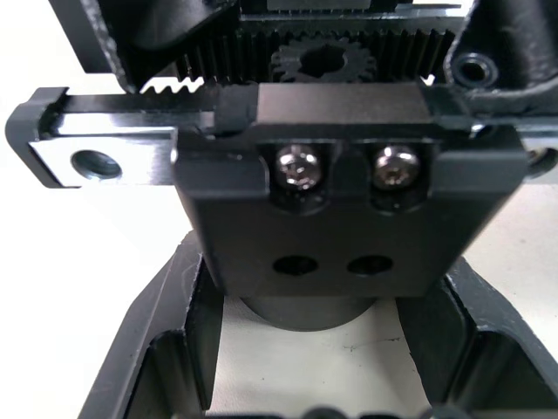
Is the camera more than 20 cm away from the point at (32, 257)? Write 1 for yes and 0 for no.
0
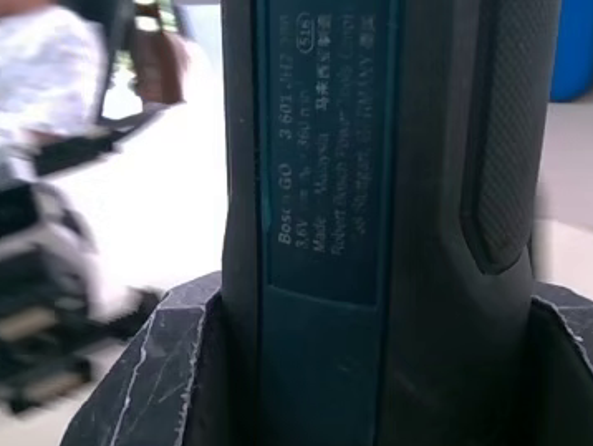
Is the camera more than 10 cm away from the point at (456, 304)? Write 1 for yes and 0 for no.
0
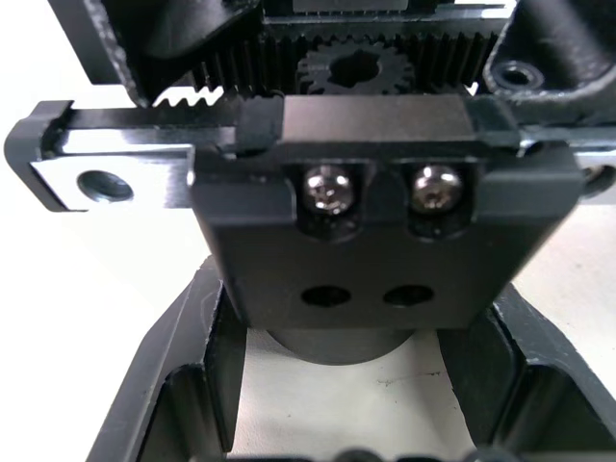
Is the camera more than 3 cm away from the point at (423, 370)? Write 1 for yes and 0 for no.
1
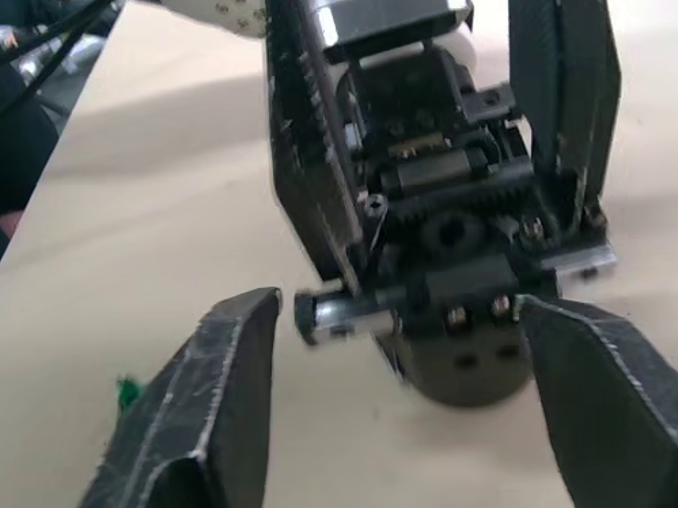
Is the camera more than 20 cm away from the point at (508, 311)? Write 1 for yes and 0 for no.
0
